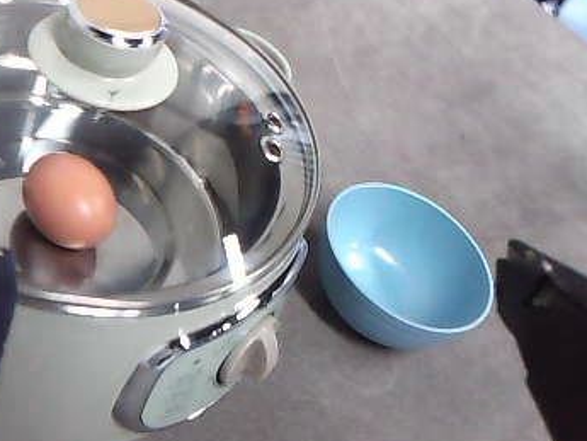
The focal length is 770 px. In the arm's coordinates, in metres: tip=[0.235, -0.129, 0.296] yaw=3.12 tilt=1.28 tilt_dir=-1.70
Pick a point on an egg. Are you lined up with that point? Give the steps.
Egg: at (70, 205)
Going straight down, the gripper lands: below the picture
Error right in the picture ≈ -0.034 m
Error up in the picture ≈ 0.203 m
Picture right, in the arm's axes = (cos(yaw), sin(yaw)) = (cos(3.12), sin(3.12)) = (-1.000, 0.022)
Picture up, in the arm's axes = (-sin(yaw), cos(yaw)) = (-0.022, -1.000)
Move = error right × picture right + error up × picture up = -0.034 × (-1.000, 0.022) + 0.203 × (-0.022, -1.000) = (0.030, -0.204) m
New position = tip + move = (0.235, -0.129) + (0.030, -0.204) = (0.265, -0.333) m
Length of the move = √(0.030² + (-0.204)²) = 0.206 m
Lined up (within 0.02 m)? 0.206 ≥ 0.02, so no
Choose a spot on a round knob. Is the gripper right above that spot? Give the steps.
Round knob: at (252, 360)
Going straight down, the gripper lands: below the picture
Error right in the picture ≈ 0.065 m
Error up in the picture ≈ 0.125 m
Picture right, in the arm's axes = (cos(yaw), sin(yaw)) = (cos(3.12), sin(3.12)) = (-1.000, 0.022)
Picture up, in the arm's axes = (-sin(yaw), cos(yaw)) = (-0.022, -1.000)
Move = error right × picture right + error up × picture up = 0.065 × (-1.000, 0.022) + 0.125 × (-0.022, -1.000) = (-0.068, -0.124) m
New position = tip + move = (0.235, -0.129) + (-0.068, -0.124) = (0.167, -0.253) m
Length of the move = √((-0.068)² + (-0.124)²) = 0.141 m
Lined up (within 0.02 m)? 0.141 ≥ 0.02, so no
